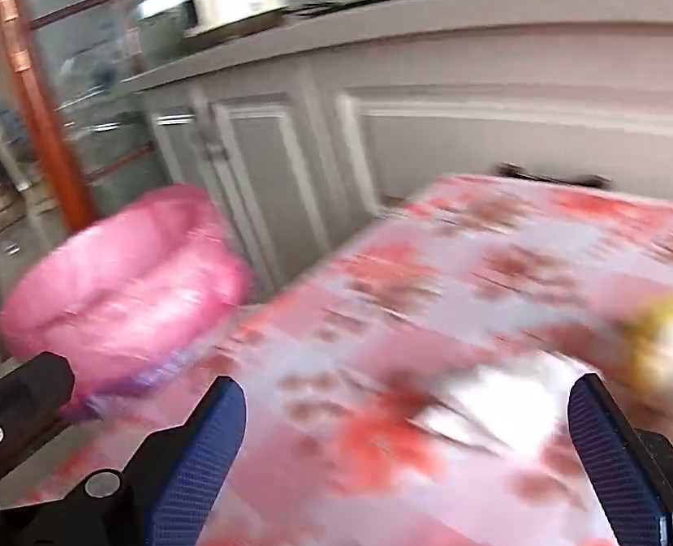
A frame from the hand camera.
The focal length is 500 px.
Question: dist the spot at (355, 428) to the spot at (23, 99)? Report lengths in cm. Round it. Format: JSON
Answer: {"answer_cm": 136}

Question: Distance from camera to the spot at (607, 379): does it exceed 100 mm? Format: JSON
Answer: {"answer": true}

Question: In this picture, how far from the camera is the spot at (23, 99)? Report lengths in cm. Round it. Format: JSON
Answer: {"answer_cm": 114}

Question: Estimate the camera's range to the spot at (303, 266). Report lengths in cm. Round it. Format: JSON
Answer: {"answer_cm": 104}

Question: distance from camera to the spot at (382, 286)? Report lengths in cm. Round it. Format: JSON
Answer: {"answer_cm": 40}

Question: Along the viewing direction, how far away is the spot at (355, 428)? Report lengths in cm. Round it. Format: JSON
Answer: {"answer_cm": 28}

